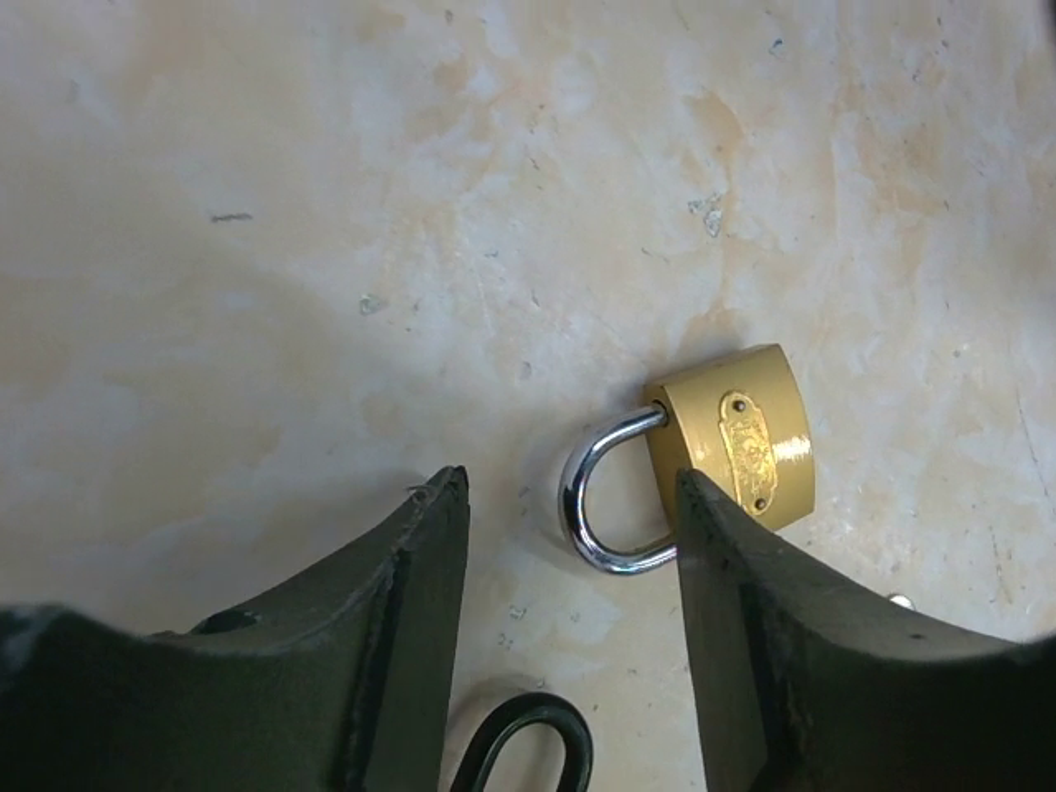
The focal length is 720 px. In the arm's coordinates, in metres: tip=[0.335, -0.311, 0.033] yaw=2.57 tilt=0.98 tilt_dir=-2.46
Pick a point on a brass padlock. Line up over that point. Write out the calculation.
Brass padlock: pixel (735, 451)
Spot straight below the gripper: (532, 480)
Offset right in the image: about 0.049 m
Offset up in the image: about 0.008 m
Image right, in the arm's axes = (cos(yaw), sin(yaw)) = (cos(2.57), sin(2.57)) = (-0.841, 0.541)
Image up, in the arm's axes = (-sin(yaw), cos(yaw)) = (-0.541, -0.841)
Move = offset right * image right + offset up * image up = 0.049 * (-0.841, 0.541) + 0.008 * (-0.541, -0.841) = (-0.046, 0.020) m
Goal = tip + move = (0.335, -0.311) + (-0.046, 0.020) = (0.289, -0.291) m
Length of the move = sqrt((-0.046)^2 + 0.020^2) = 0.050 m
Lined up to begin with (within 0.02 m)? 0.050 >= 0.02, so no
